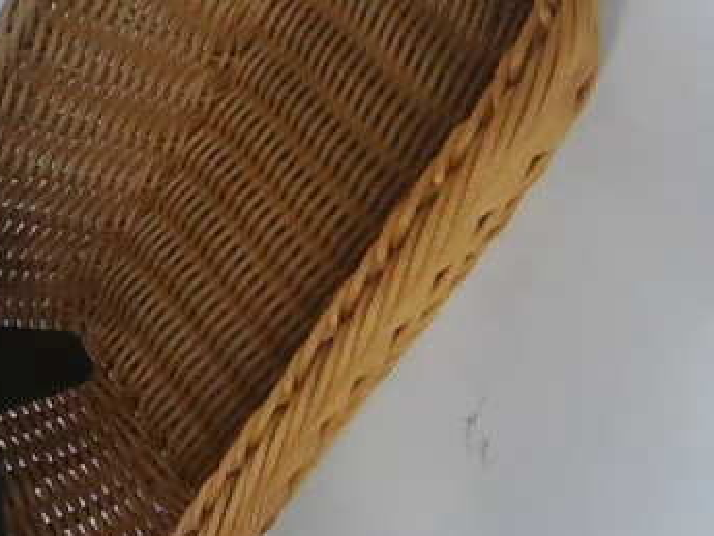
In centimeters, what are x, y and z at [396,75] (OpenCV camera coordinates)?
(1.3, -6.4, 35.0)

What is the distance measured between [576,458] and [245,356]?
13.1cm

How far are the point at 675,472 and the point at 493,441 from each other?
0.059 metres

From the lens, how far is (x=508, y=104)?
25.2 centimetres

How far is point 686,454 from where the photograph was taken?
0.971 ft

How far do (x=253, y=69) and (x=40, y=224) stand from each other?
0.332 ft

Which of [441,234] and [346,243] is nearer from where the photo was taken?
[441,234]

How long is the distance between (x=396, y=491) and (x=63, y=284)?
16.5 centimetres

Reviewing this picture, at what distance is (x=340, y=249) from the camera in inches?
14.18

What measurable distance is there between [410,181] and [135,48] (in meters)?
0.115

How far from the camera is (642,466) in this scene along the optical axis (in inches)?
11.93

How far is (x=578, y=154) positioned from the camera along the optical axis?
318mm

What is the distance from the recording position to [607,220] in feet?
1.025

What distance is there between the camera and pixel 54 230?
1.336 ft

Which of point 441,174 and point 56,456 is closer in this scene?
point 441,174

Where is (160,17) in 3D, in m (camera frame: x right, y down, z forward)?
(-0.070, -0.089, 0.376)

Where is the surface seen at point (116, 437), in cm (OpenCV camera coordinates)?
(-9.2, 6.5, 40.2)

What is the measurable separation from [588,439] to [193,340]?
161 millimetres

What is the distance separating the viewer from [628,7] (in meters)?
0.313

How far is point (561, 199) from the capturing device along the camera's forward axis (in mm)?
320

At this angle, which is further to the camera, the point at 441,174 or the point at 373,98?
the point at 373,98
